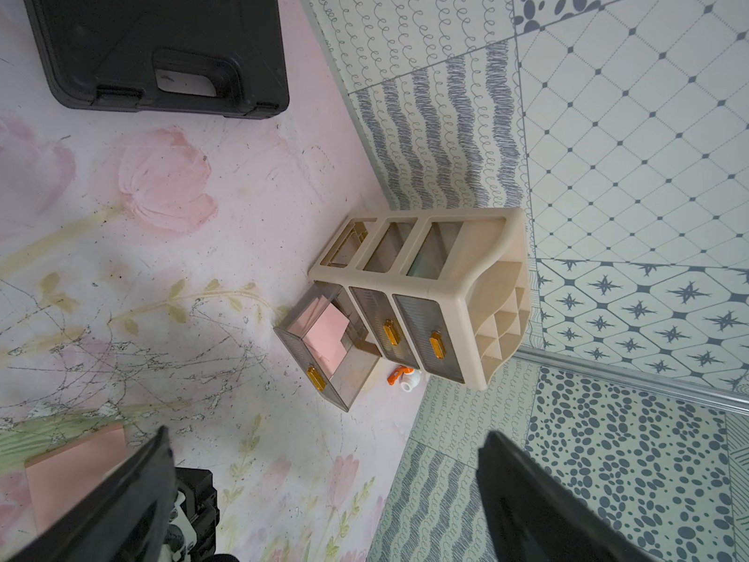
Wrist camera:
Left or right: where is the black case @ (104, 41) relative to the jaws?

left

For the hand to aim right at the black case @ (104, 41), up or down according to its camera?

up

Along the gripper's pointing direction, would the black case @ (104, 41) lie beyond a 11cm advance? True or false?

true

